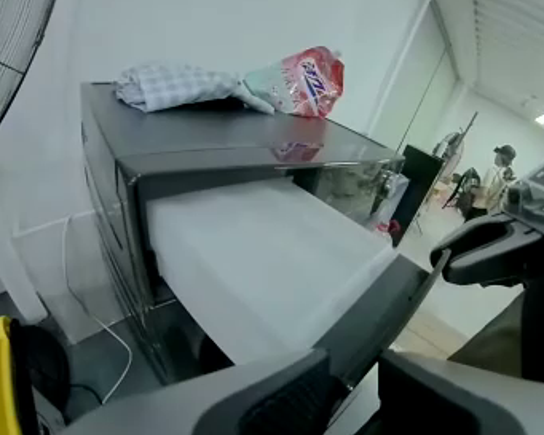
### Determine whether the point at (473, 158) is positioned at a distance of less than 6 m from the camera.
Yep.

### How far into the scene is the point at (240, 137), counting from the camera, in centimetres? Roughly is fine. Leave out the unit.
31

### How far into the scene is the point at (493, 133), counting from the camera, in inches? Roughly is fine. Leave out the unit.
134

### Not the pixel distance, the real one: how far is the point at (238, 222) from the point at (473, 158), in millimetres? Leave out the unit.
5519

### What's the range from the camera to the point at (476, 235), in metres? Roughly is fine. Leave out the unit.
0.20

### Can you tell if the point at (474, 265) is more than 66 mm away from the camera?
Yep.

